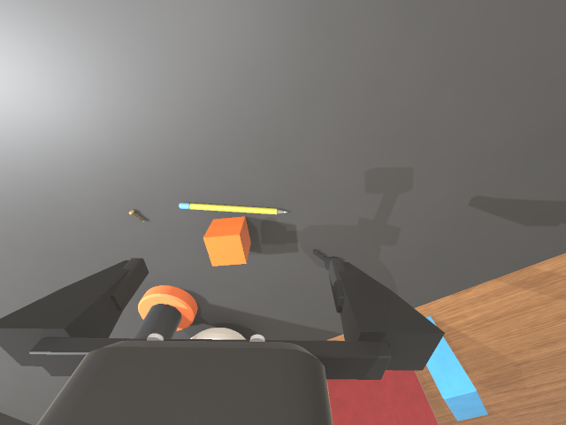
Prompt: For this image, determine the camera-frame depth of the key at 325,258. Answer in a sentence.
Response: I'd estimate 0.342 metres.

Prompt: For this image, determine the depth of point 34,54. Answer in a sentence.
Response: I'd estimate 0.230 metres.

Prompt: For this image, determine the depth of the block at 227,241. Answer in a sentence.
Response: I'd estimate 0.280 metres.

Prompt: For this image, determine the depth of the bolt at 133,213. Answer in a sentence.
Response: I'd estimate 0.310 metres.

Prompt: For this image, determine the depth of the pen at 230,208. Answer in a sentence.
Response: I'd estimate 0.300 metres.

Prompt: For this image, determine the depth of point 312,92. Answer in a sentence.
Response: I'd estimate 0.242 metres.

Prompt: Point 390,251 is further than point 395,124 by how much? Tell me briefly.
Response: Around 0.082 metres deeper.

